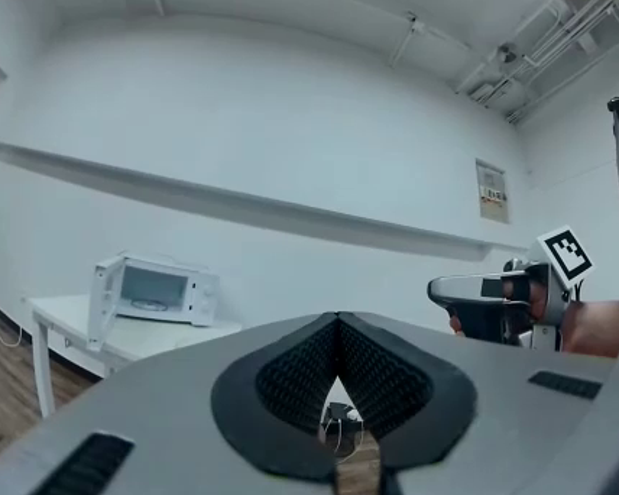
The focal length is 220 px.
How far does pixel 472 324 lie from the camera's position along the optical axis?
0.684ft

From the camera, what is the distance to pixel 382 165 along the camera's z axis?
1.360 m

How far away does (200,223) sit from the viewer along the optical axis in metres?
1.328

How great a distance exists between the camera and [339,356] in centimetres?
11.0

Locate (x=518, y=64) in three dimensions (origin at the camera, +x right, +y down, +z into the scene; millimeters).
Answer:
(1891, -1588, 994)

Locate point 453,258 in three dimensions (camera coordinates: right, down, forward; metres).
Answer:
(1.159, 0.125, 1.564)

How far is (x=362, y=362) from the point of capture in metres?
0.093

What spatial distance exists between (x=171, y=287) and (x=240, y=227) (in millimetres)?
528

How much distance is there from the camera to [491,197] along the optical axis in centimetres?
150.9

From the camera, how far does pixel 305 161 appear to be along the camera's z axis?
4.223 feet

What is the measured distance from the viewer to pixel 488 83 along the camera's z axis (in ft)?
4.463

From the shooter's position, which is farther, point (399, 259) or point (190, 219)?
point (399, 259)

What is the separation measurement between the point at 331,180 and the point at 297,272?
0.622 m

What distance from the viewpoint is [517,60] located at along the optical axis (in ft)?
3.144

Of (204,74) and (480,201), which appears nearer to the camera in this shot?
(204,74)

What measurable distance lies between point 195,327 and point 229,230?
2.000 feet

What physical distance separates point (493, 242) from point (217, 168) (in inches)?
85.14

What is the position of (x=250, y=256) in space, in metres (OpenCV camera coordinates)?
(-0.363, 0.063, 1.358)

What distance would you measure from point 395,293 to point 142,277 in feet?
5.057

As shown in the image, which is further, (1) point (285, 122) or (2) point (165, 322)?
(1) point (285, 122)

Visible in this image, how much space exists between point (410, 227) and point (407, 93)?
1.207 meters
